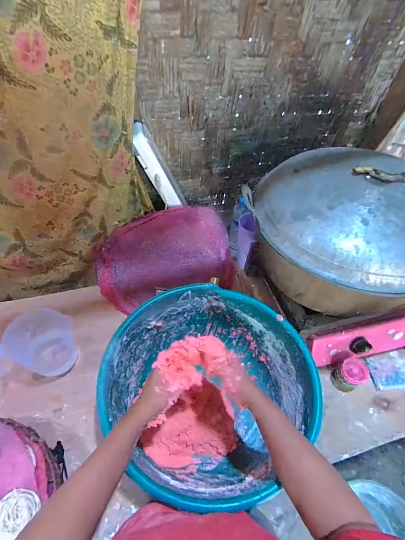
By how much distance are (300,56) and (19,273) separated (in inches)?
39.35

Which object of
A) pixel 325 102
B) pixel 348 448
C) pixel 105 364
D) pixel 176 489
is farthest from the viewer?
pixel 325 102

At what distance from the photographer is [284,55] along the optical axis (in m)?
0.74

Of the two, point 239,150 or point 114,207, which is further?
point 239,150

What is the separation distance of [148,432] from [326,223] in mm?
558

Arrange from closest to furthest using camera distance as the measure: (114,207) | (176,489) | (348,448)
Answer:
(176,489)
(348,448)
(114,207)

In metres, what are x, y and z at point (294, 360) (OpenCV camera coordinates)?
(0.211, 0.211, 0.584)

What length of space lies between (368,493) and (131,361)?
4.724 ft

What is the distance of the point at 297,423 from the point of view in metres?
0.51

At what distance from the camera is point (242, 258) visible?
0.92 meters

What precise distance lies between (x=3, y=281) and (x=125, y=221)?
16.66 inches

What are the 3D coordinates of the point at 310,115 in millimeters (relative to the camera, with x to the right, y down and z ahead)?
(335, -469, 888)

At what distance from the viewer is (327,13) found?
0.71 meters

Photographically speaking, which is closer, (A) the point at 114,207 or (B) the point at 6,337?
(B) the point at 6,337

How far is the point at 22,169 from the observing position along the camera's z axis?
63.3 cm

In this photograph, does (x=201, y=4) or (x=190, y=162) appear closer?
(x=201, y=4)

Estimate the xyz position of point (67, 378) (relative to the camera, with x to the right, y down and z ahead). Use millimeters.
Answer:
(-347, 283, 646)

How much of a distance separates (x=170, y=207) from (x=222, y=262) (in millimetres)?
260

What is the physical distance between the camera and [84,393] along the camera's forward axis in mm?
626

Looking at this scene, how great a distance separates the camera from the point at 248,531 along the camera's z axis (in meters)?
0.28

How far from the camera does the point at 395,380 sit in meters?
0.69

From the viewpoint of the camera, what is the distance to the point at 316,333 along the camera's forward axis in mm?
648

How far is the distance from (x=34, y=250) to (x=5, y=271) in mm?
116
